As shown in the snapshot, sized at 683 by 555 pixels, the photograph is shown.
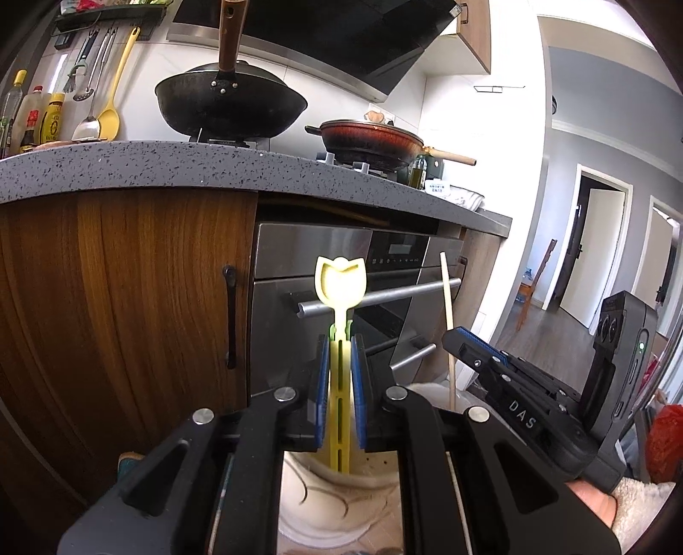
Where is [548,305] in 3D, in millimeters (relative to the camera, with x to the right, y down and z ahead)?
(3131, 377, 2969)

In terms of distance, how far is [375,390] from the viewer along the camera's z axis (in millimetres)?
80

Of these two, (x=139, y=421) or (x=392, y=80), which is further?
(x=392, y=80)

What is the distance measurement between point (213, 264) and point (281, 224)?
0.100 metres

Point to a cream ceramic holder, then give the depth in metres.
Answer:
(324, 483), 0.098 metres

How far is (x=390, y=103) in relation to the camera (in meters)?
1.019

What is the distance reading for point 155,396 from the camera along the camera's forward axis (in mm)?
280

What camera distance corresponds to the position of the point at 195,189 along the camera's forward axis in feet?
0.774

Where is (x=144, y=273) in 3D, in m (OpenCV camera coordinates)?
(-0.211, -0.007, 0.231)

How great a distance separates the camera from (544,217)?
2.537 metres

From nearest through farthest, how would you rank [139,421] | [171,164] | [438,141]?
[171,164] → [139,421] → [438,141]

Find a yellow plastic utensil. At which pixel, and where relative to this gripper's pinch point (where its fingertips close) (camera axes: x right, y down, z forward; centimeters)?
(340,286), offset (0.1, -3.1, 1.5)

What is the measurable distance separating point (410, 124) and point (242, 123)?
1.028 m

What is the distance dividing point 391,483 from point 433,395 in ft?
0.406

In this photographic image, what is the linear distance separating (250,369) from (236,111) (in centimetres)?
45.2

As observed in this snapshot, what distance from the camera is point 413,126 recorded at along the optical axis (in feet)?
3.786

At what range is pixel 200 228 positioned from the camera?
0.845 ft

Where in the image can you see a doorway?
[598,239]

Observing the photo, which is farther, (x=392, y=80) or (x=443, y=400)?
(x=392, y=80)

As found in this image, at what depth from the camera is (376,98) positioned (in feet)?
2.991
